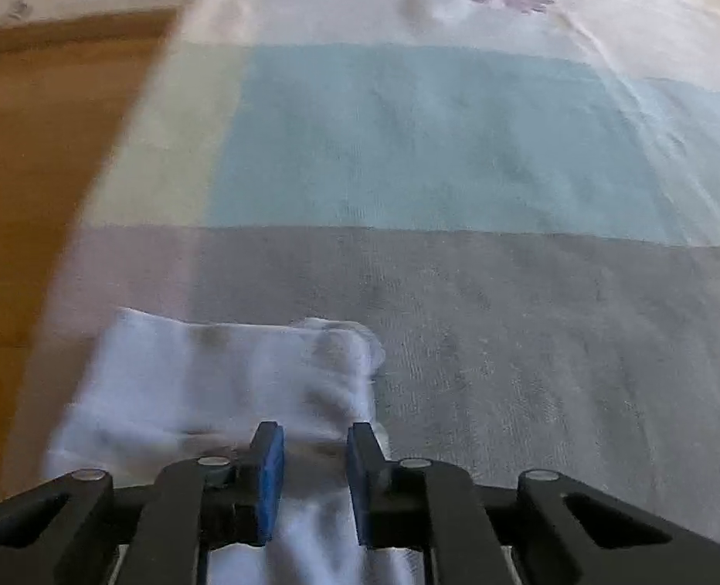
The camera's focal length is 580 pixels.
The camera is separated from pixel (175,181) by twenty-six centimetres.
Depth comparison of pixel (82,501) and pixel (173,325): the farther is pixel (173,325).
Out of pixel (543,158) and pixel (95,43), the one further from the camera is pixel (95,43).
The direct distance between pixel (173,325) and pixel (256,229) works out to seven centimetres.
Pixel (256,229) lies at roughly twenty-four centimetres from the camera.
The z-distance from the camera to pixel (692,499) is seventeen centimetres.
